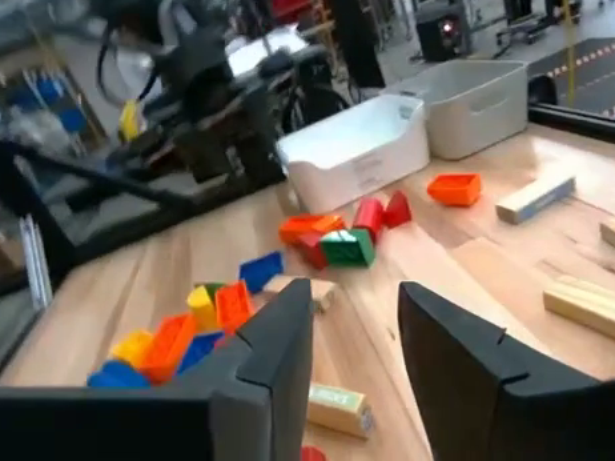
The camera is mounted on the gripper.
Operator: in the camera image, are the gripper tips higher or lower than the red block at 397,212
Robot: In the camera image, the gripper tips appear lower than the red block at 397,212.
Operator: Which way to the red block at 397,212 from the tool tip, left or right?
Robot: Confirmed: right.
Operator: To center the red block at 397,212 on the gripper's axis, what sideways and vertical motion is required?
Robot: It's 7.6 cm to the right and 9.6 cm down in the gripper's frame.
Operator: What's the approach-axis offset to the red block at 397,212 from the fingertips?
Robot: Looks like 34.5 cm.
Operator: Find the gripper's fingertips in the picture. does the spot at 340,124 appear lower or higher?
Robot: The spot at 340,124 is higher in the picture.
